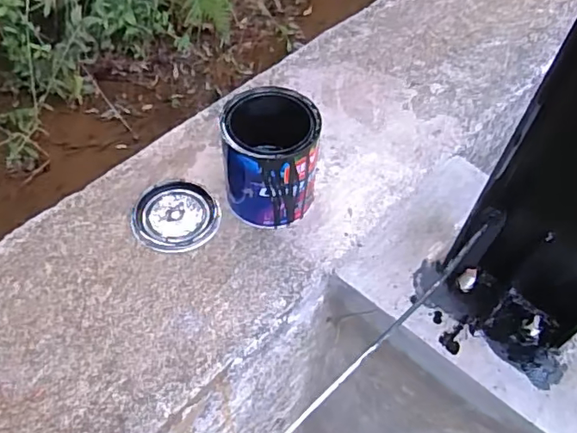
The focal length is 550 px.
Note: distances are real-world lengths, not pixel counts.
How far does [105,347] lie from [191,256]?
13.7 cm

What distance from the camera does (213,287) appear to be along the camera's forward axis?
617mm

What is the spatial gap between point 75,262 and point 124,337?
0.11m

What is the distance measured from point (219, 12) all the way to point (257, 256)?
1327 millimetres

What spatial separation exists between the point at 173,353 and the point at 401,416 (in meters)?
0.34

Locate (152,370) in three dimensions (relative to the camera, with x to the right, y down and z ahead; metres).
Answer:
(-0.137, 0.156, 0.556)

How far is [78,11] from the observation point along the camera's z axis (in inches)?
61.03

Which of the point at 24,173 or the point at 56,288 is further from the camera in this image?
the point at 24,173

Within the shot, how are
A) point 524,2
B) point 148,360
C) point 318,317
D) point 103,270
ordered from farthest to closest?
point 524,2 → point 318,317 → point 103,270 → point 148,360

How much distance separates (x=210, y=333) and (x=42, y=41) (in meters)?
1.25

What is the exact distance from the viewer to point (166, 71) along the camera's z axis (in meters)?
1.85

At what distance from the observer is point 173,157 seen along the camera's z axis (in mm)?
731

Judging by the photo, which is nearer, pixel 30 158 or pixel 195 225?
pixel 195 225

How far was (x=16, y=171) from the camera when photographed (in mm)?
1593

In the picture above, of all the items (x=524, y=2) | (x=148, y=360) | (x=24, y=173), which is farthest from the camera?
(x=24, y=173)

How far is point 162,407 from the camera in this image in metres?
0.53

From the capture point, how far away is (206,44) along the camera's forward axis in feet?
6.42

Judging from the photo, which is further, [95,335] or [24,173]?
[24,173]

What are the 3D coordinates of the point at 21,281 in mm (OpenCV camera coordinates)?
(-292, 72, 608)

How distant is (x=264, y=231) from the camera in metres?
0.67

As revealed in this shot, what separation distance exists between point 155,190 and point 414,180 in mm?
331

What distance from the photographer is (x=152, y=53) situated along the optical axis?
6.132 ft

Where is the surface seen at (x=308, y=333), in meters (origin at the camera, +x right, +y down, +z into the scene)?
(0.026, 0.152, 0.708)
